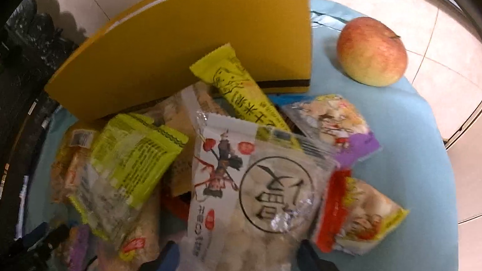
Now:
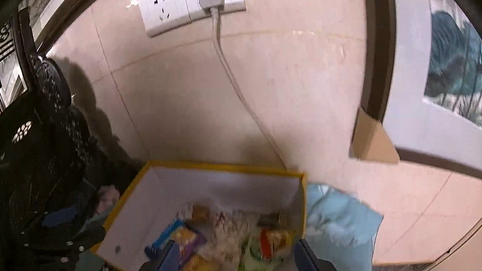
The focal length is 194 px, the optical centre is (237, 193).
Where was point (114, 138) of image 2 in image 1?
[80, 31]
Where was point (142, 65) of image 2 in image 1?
out of view
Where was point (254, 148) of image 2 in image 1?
out of view
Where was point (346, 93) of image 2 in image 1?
out of view
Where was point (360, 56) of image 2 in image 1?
out of view
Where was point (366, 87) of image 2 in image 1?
out of view
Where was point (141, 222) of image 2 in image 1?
hidden
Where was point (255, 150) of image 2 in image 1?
out of view
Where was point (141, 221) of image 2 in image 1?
hidden
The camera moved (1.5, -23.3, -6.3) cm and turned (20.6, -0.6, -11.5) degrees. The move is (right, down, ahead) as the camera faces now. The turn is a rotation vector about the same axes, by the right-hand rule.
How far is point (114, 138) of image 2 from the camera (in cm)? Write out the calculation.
Match in image 1: (80, 31)
Lens distortion: too large to triangulate
Estimated depth ~ 44.5 cm
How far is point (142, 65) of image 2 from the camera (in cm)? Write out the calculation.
Match in image 1: out of view, so can't triangulate
Estimated depth ~ 27.1 cm
